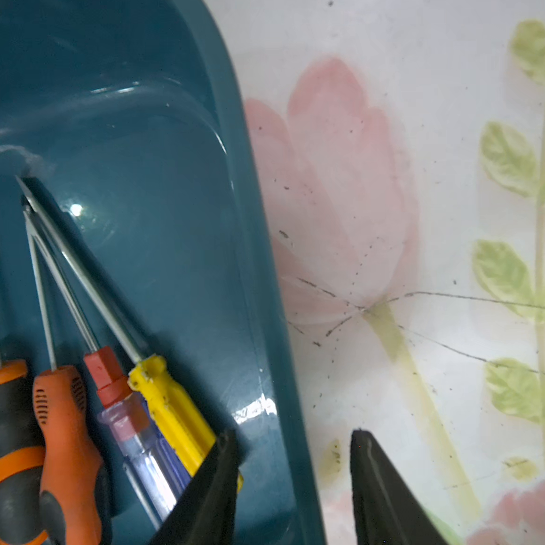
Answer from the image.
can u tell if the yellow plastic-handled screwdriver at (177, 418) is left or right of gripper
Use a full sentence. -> Compared with the jaws, the yellow plastic-handled screwdriver at (177, 418) is off to the left.
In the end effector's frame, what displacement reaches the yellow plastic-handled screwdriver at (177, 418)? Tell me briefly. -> You'd move 5.1cm to the left, 3.0cm down and 3.6cm forward.
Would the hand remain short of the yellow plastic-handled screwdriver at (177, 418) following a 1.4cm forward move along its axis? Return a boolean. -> True
